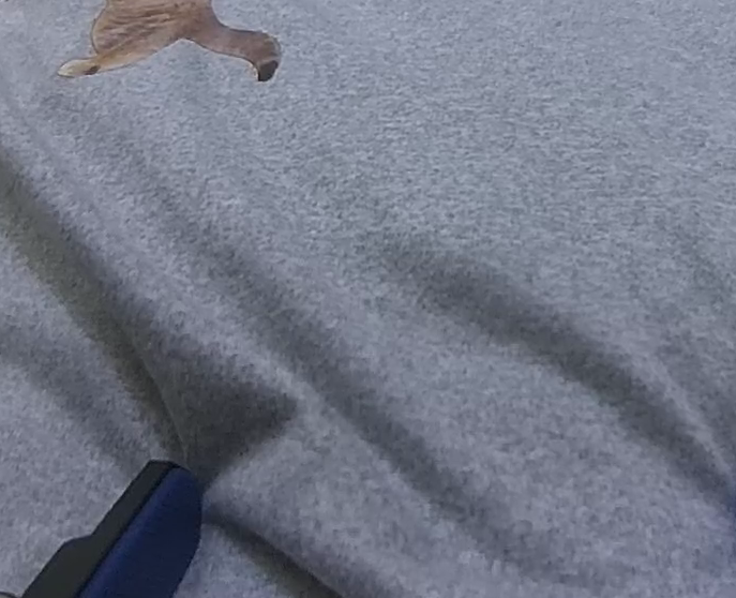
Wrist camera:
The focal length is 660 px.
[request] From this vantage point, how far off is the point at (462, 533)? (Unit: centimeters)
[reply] 10.8 centimetres
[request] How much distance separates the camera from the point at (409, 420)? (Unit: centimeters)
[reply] 11.8 centimetres
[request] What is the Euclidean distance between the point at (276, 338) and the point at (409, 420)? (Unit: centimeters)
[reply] 3.1 centimetres
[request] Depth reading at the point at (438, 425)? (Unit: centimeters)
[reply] 11.8 centimetres
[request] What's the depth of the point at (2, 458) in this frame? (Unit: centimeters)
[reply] 12.1 centimetres
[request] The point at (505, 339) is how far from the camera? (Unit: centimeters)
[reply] 12.8 centimetres
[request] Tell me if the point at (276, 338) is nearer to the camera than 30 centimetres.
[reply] yes
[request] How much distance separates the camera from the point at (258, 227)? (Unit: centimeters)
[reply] 14.6 centimetres
